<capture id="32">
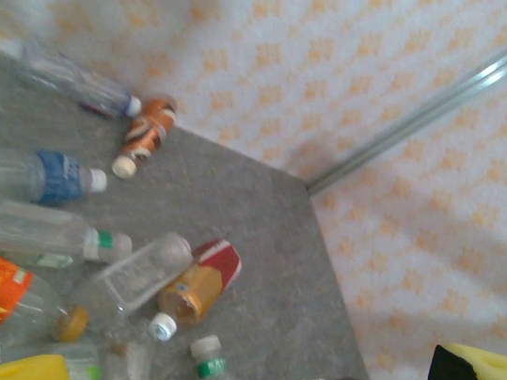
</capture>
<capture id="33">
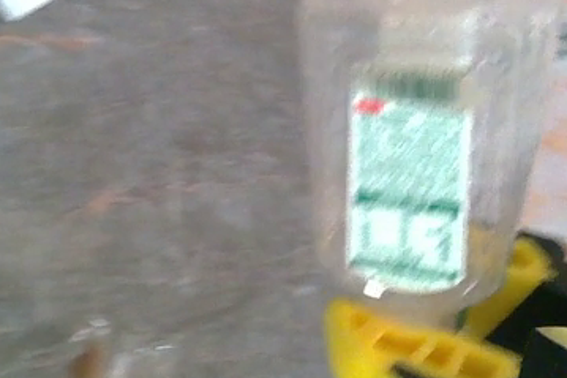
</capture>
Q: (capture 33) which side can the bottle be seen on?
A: right
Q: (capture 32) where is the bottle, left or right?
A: left
